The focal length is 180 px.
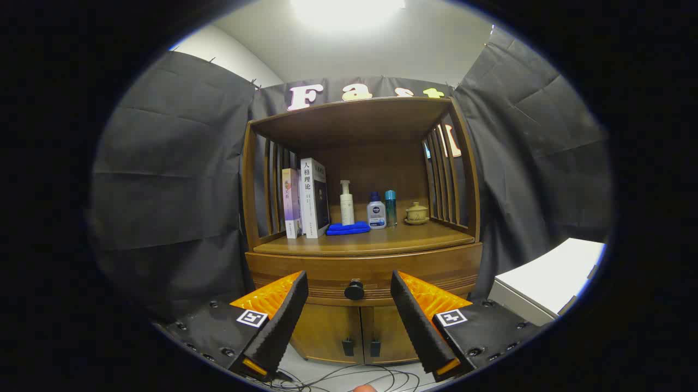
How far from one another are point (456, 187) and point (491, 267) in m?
0.94

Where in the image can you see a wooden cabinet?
(327,331)

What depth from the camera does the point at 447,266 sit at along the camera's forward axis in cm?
32.1

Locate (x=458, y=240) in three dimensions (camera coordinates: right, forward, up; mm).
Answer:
(232, 338, -95)

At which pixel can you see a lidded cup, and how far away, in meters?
[416, 212], 0.570 meters

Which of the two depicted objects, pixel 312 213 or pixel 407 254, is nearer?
pixel 407 254

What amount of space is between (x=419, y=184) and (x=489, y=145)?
85.4cm

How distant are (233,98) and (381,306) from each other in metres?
1.55

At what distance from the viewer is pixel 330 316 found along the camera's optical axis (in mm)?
349

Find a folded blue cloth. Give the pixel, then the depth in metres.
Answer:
[348, 228], 0.534 metres

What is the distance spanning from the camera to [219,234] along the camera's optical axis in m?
0.72

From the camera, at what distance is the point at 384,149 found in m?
0.69

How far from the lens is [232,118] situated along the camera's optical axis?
33.91 inches

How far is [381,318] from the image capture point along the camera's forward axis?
1.102ft

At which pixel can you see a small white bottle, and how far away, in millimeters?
(376, 211), 576 millimeters

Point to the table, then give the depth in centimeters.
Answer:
[381,240], 43.0 centimeters

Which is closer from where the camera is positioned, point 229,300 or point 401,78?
point 229,300

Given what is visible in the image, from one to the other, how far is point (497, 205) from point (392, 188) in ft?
2.51

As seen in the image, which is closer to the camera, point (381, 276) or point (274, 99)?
point (381, 276)

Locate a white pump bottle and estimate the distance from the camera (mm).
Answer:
(347,204), 596 mm

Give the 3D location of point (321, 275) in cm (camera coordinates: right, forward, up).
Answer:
(-6.8, 34.6, -17.6)

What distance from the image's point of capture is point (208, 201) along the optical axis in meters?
0.70

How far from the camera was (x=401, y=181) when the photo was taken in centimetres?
68.2
